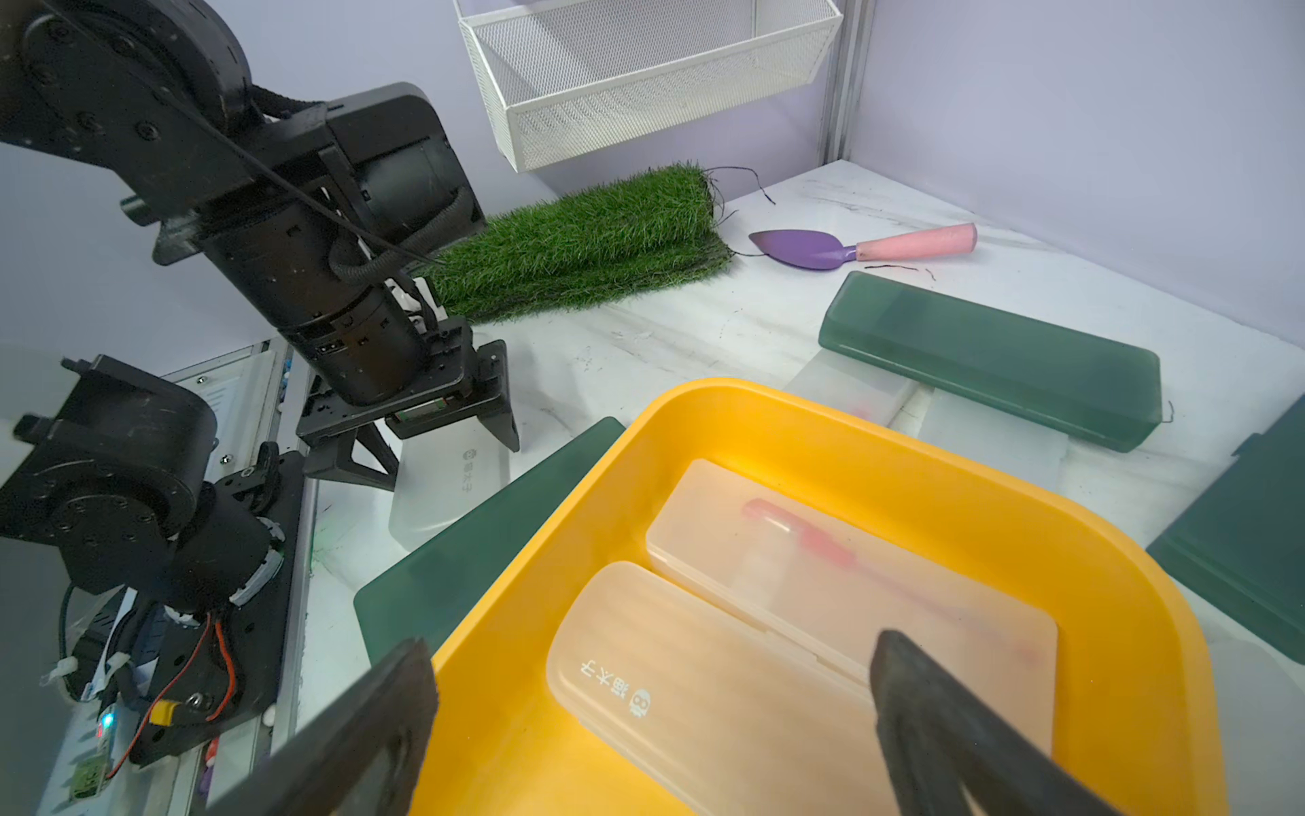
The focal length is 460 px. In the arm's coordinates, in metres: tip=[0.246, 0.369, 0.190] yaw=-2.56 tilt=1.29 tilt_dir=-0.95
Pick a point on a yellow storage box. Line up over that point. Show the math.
Yellow storage box: at (514, 757)
Where the gripper would land: (681, 798)
Offset right in the image ≈ -0.081 m
Offset up in the image ≈ 0.016 m
Image right, in the arm's axes = (cos(yaw), sin(yaw)) = (cos(-2.56), sin(-2.56)) = (-0.836, -0.549)
Image up, in the arm's axes = (-sin(yaw), cos(yaw)) = (0.549, -0.836)
Move = offset right × image right + offset up × image up = -0.081 × (-0.836, -0.549) + 0.016 × (0.549, -0.836) = (0.076, 0.031) m
Goal = tip + move = (0.246, 0.369) + (0.076, 0.031) = (0.322, 0.400) m
Distance to move = √(0.076² + 0.031²) = 0.082 m
Already lined up (within 0.02 m)? 0.082 ≥ 0.02, so no
